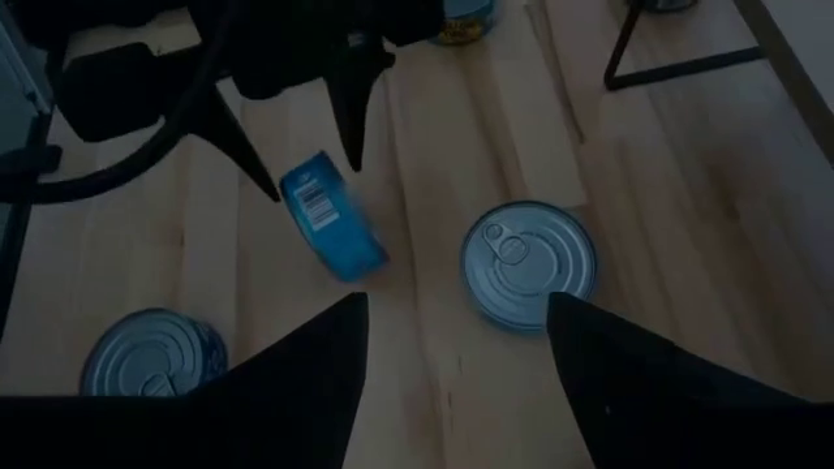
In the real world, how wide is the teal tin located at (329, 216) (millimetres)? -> 35 millimetres
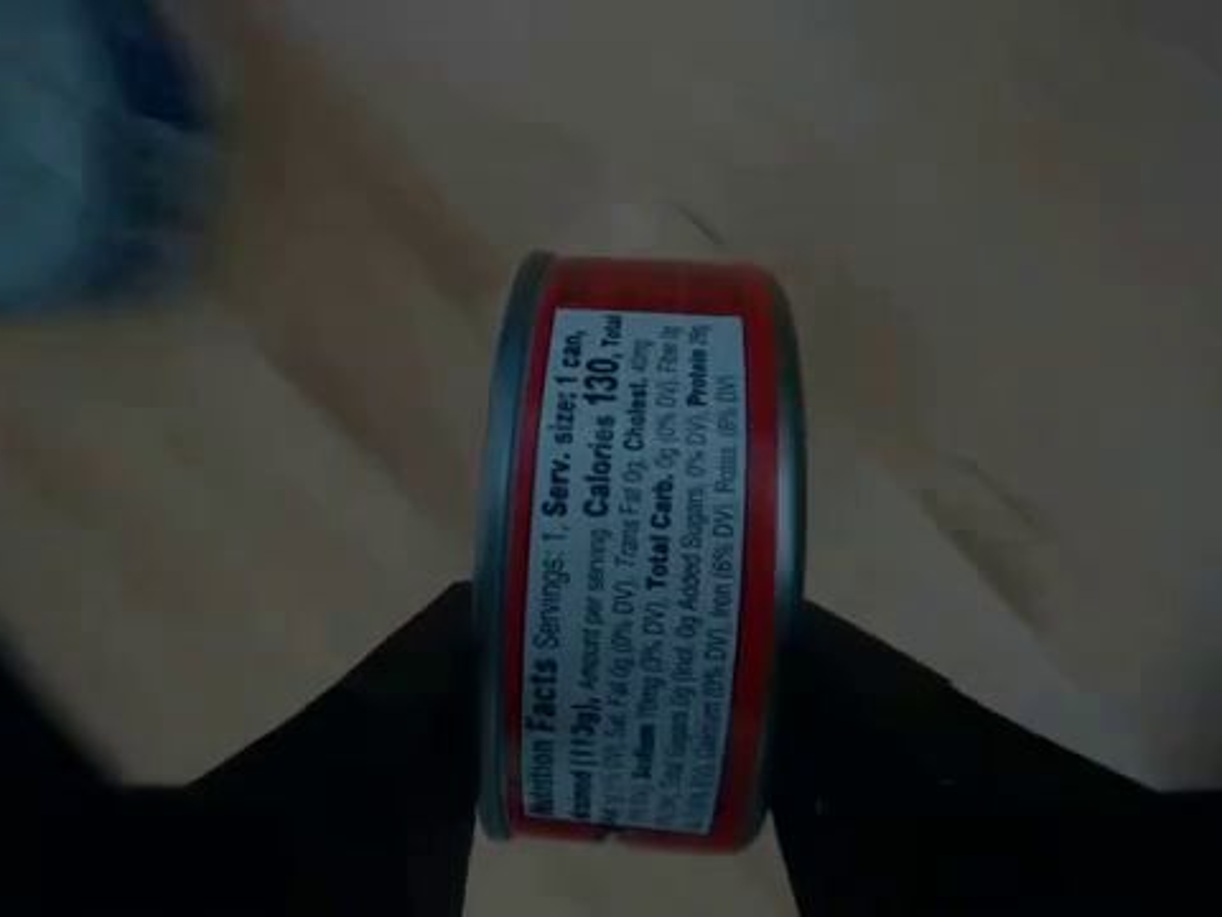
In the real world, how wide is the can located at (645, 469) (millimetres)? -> 32 millimetres
